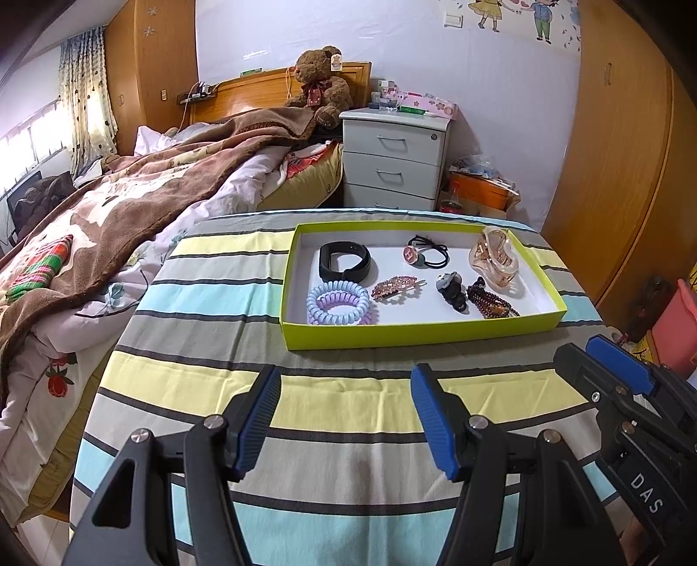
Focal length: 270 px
If you stretched a string from the round charm at (411, 254) straight to pixel (495, 160), how long would it be? Answer: 48.8 in
Determine whether pixel (495, 160) or the round charm at (411, 254) is closer to the camera. Answer: the round charm at (411, 254)
If I'm looking through this camera, how far away is the striped tabletop at (218, 305)? Answer: 9.8 in
Tell me: pixel (332, 99) or pixel (230, 201), which is nearer the camera? Answer: pixel (230, 201)
What distance is pixel (226, 149) from the camera at? Answer: 30.7 in
